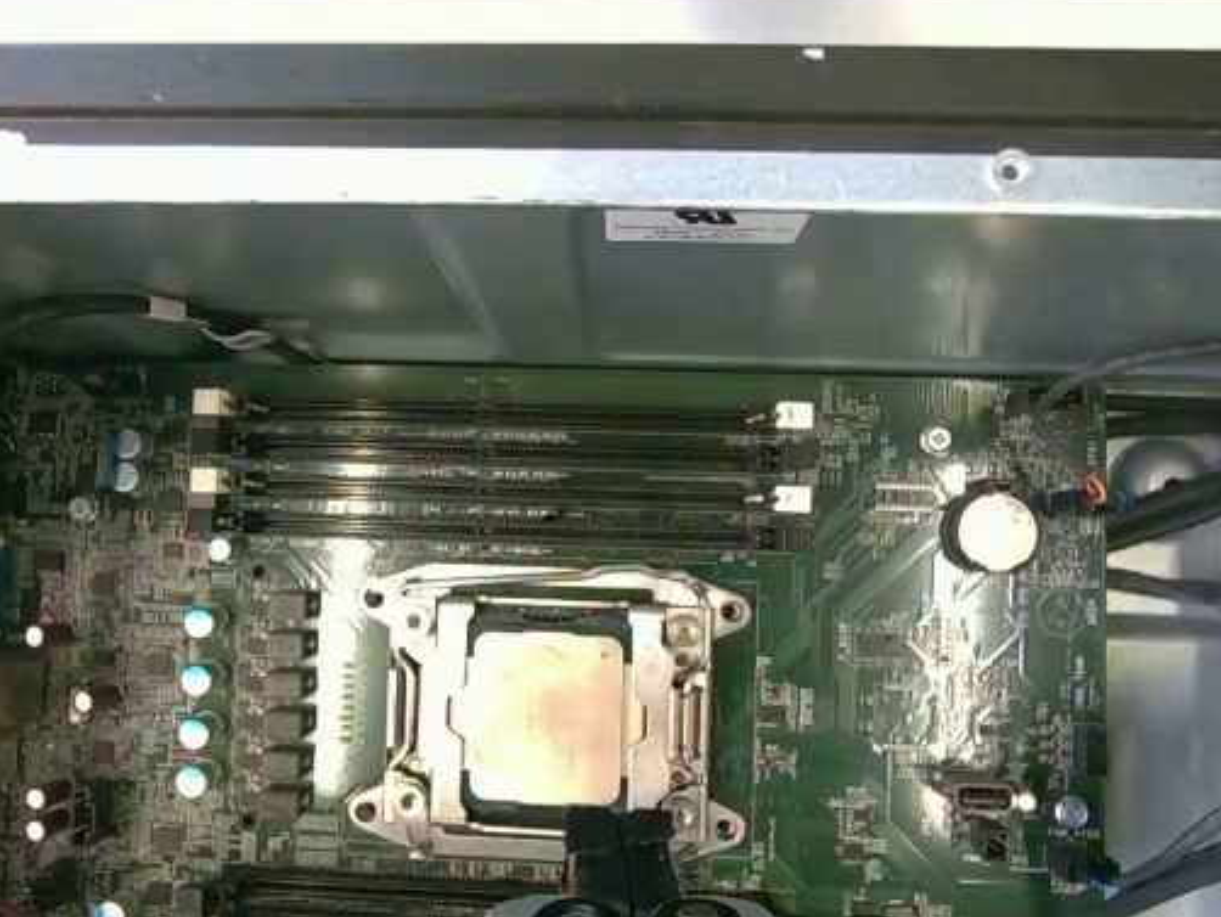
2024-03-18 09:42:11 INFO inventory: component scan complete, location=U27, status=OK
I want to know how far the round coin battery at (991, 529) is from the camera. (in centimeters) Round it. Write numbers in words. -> twenty-four centimetres
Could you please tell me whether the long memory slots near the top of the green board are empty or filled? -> The memory slots are empty.
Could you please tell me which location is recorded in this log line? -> The recorded location is U27.
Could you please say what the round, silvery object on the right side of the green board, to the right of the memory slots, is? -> A coin cell battery
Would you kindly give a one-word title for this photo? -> Motherboard
